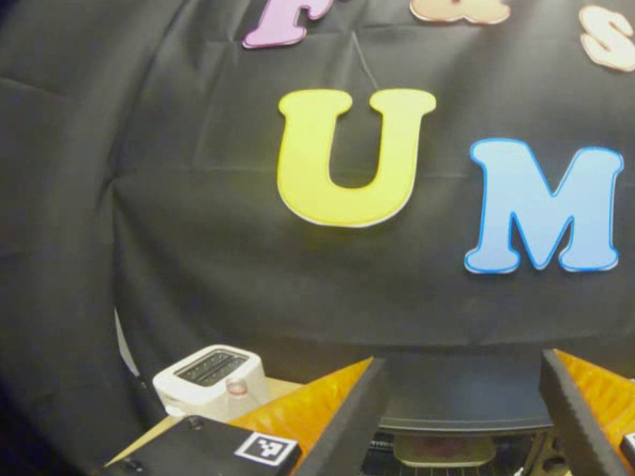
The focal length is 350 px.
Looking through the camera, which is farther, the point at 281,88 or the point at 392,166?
the point at 281,88

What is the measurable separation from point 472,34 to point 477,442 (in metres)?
0.97

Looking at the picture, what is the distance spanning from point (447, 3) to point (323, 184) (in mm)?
594

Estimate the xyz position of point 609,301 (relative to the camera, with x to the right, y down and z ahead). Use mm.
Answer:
(632, 189, 551)

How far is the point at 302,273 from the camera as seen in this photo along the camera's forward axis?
2.486 ft

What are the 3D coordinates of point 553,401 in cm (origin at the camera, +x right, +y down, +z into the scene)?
(8.4, 8.0, 9.9)

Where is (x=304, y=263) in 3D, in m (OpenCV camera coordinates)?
(-0.030, 0.063, 0.755)

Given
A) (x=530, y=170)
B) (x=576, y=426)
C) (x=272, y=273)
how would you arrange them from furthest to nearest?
1. (x=272, y=273)
2. (x=530, y=170)
3. (x=576, y=426)

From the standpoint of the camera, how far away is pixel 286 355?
79.3cm

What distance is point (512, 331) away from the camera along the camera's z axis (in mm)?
633

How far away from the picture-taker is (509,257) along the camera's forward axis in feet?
2.07

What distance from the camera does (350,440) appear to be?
0.10m

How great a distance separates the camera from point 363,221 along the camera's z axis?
692mm

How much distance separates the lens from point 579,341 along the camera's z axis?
0.58 m

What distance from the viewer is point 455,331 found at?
26.49 inches

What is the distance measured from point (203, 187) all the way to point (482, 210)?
2.149ft

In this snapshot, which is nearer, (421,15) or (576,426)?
(576,426)

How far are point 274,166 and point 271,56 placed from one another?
1.093 ft

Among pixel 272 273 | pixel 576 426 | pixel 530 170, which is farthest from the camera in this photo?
pixel 272 273

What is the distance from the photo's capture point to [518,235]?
629mm

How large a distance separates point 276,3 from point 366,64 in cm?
40.0

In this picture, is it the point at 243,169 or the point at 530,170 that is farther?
the point at 243,169

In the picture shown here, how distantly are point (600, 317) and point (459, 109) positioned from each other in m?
0.64
